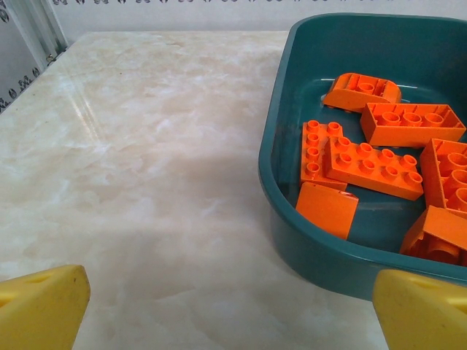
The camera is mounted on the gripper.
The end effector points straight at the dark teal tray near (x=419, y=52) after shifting 16.6 cm right and 6.1 cm up.
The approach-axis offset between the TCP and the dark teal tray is 20.6 cm.
